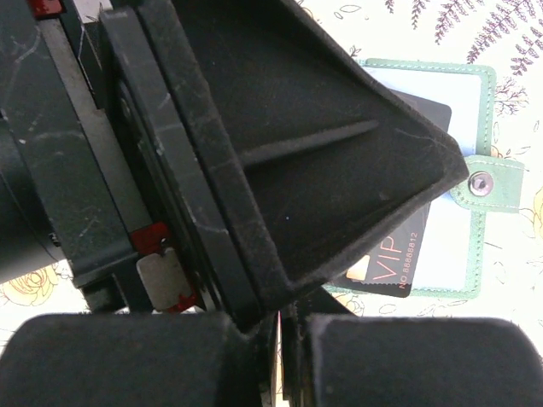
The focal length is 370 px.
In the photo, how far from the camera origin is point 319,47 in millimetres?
81

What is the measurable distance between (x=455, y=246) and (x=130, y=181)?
0.147m

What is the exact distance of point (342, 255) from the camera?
0.067 metres

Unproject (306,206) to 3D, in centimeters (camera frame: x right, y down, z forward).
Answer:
(0.7, 0.1, 7.6)

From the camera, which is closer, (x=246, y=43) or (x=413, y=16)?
(x=246, y=43)

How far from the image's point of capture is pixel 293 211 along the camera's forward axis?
0.074m

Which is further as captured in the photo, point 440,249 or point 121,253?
point 440,249

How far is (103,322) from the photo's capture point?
3.3cm

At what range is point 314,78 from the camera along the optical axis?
0.082 m

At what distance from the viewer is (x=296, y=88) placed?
0.080m

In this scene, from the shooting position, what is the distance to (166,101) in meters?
0.051

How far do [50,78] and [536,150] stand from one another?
0.189 metres

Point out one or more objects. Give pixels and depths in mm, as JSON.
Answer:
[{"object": "black card", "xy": [404, 254], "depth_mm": 166}]

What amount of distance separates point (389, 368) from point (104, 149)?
6.5 cm

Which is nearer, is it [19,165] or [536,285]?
[19,165]

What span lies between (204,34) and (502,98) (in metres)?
0.152

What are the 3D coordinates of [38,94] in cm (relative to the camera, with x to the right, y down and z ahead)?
(-3.8, -1.8, 6.2)

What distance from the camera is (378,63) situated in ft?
0.541
